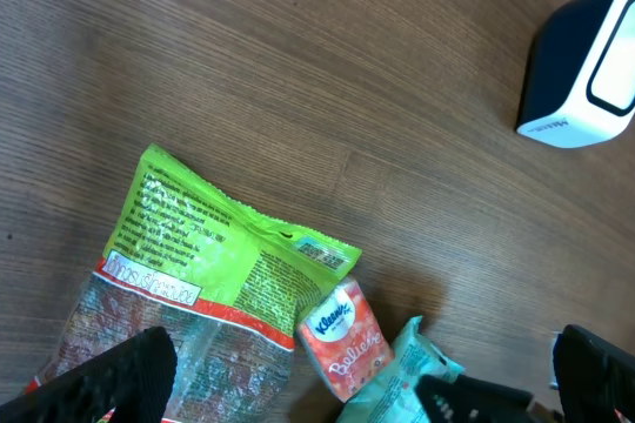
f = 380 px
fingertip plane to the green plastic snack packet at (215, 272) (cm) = 10
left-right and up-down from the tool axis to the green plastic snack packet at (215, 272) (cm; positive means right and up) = (-8, -5)
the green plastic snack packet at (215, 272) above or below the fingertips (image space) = above
